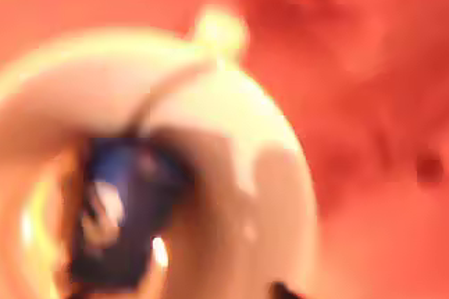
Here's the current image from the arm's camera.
(1) If y coordinates were measured upward from the bottom edge of the photo, which of the dark blue coffee capsule at (136, 181) or the cup would have the larger y?
Solution: the dark blue coffee capsule
(2) If you tore the picture into two strips with a vertical tear separating the cup from the dark blue coffee capsule at (136, 181), which strip would the cup be on, the right or left strip?
Solution: right
(3) To crop the cup out of this picture while leaving the dark blue coffee capsule at (136, 181) in, which edge, left or right, should the crop come from?
Solution: right
(4) If you slide a sheet of paper down over the printed photo from its top edge, which of the dark blue coffee capsule at (136, 181) or the cup gets hidden first?
Solution: the dark blue coffee capsule
